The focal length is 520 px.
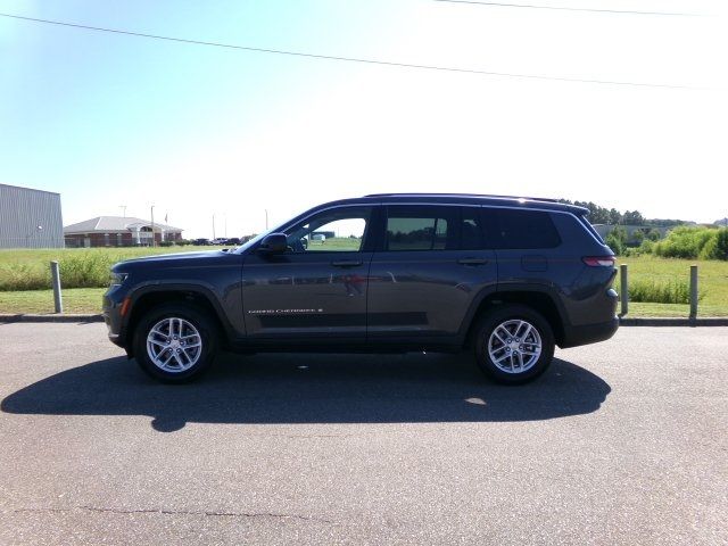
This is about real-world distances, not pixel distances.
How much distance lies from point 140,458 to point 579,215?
4908mm

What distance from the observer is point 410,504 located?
10.2 ft

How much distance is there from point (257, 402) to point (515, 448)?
2.41 metres

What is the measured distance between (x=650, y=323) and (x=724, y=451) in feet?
19.8

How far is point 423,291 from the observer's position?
17.7ft

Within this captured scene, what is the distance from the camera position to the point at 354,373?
598 cm

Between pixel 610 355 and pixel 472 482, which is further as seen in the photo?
pixel 610 355

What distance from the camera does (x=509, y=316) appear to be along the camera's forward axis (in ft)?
17.9

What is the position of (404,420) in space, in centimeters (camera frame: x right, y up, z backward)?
(35, -128, -448)

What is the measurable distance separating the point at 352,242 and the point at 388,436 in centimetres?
217

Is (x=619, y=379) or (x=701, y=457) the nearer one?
(x=701, y=457)

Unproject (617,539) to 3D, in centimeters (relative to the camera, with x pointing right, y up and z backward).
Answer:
(135, -142, -276)

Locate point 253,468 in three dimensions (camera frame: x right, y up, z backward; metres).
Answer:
(-0.77, -1.35, -3.58)

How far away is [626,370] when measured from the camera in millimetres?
6152

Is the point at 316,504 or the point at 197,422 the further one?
the point at 197,422

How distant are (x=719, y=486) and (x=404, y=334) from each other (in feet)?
9.51

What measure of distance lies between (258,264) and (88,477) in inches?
100

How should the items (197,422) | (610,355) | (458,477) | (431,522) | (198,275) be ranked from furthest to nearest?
(610,355) → (198,275) → (197,422) → (458,477) → (431,522)

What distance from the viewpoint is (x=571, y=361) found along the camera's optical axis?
6598 millimetres

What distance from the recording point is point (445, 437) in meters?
4.12

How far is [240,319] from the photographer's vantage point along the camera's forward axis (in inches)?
213

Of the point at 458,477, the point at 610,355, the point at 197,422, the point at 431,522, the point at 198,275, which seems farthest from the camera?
the point at 610,355

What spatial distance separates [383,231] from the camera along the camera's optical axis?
5.52 meters
